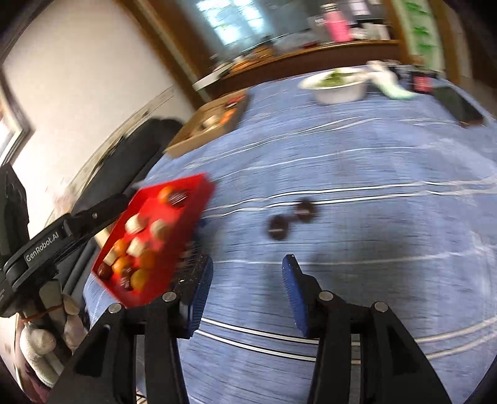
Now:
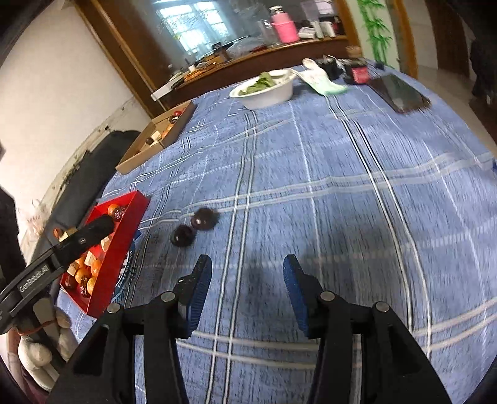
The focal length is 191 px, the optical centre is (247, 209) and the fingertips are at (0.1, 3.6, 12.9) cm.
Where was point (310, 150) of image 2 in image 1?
[401, 152]
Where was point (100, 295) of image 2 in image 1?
[152, 289]
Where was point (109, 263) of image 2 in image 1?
[167, 253]
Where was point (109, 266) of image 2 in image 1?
[167, 257]
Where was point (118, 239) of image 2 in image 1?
[178, 227]
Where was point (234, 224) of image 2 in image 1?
[334, 219]
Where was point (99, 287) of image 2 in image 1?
[152, 281]
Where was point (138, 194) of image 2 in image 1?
[202, 178]
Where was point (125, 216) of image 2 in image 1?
[188, 202]
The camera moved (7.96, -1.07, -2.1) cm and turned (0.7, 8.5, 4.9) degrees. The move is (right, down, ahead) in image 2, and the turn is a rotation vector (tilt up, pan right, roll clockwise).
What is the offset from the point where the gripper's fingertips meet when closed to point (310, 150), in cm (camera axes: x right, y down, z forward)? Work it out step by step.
In image 1: (401, 152)
Lens distortion: too large to triangulate
Depth ≈ 22.7 cm
Right of the camera ≈ 8.0 cm
Down from the camera ≈ -7.4 cm
Offset = (right, down, depth) - fingertips = (8.0, -7.4, 22.7) - (0.1, 3.6, 12.9) = (7.9, -11.0, 9.8) cm
Between the fingers? no
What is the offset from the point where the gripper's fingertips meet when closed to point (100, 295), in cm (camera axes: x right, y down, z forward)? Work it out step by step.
In image 1: (152, 289)
Lens distortion: too large to triangulate
Depth ≈ 19.6 cm
Right of the camera ≈ -21.6 cm
Down from the camera ≈ 12.7 cm
Offset = (right, down, depth) - fingertips = (-21.6, 12.7, 19.6) - (0.1, 3.6, 12.9) = (-21.7, 9.1, 6.7) cm
Between the fingers? no
